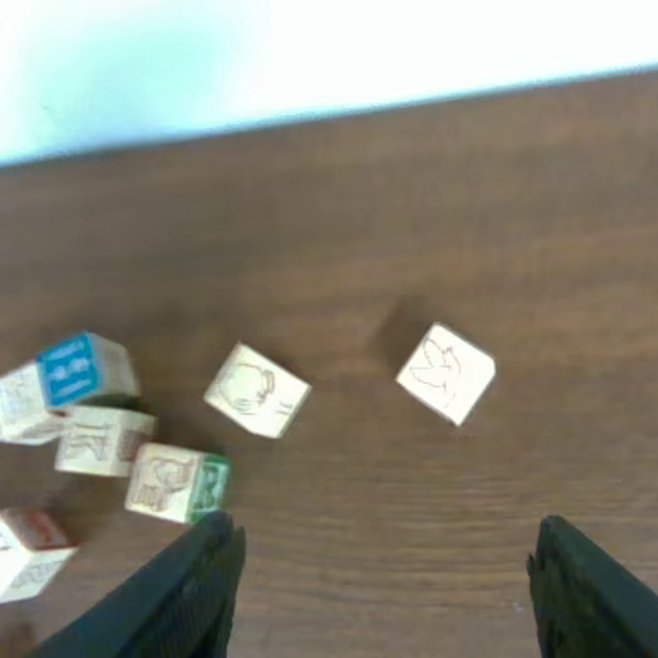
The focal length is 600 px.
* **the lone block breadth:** 3.4 cm
